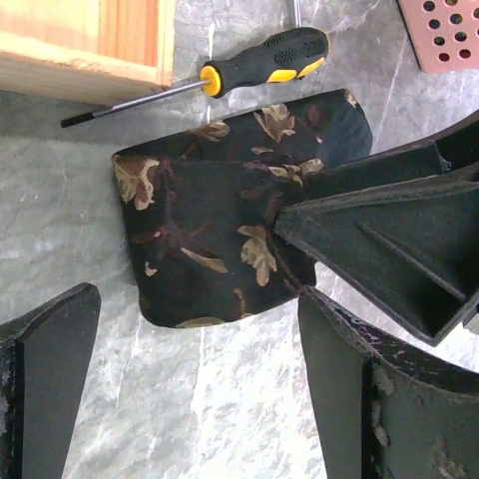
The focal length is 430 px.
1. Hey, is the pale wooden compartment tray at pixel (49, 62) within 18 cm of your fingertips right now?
Yes.
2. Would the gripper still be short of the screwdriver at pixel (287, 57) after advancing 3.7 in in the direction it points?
Yes.
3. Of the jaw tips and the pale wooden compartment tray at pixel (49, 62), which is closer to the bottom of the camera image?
The jaw tips.
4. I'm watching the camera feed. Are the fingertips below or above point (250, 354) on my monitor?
Above.
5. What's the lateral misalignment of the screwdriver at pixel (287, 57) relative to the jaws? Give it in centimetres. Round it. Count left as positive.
-4
